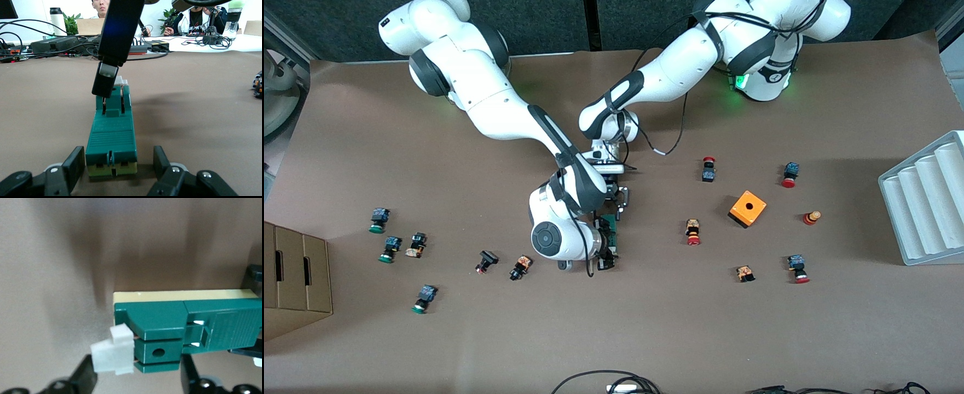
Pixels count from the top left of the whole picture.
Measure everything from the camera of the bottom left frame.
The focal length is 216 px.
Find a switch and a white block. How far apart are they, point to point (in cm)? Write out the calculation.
Switch: at (198, 318), depth ~ 15.3 cm
White block: at (113, 354), depth ~ 13.8 cm
Offset across the image ~ 6.2 cm
Depth offset = 15.3 - 13.8 = 1.5 cm
Straight-line distance = sqrt(offset across the image**2 + depth offset**2) = sqrt(6.2**2 + 1.5**2) = 6.4 cm
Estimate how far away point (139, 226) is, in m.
0.147
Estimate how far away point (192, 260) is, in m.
0.167
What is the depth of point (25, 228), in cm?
13.6
